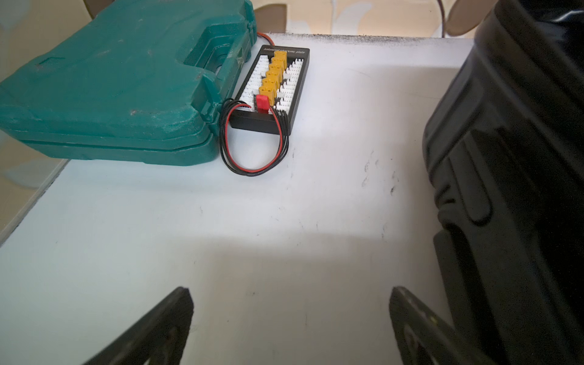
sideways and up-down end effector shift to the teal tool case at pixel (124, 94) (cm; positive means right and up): (-13.3, 7.3)
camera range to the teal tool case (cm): 16.3
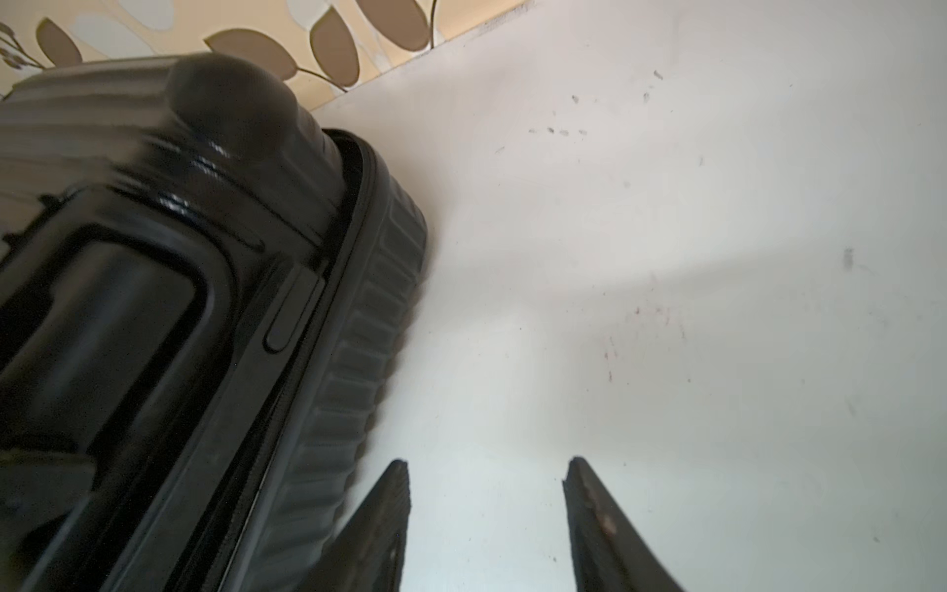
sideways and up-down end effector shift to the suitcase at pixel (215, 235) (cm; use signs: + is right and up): (-13.2, 3.8)
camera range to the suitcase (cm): 16.5
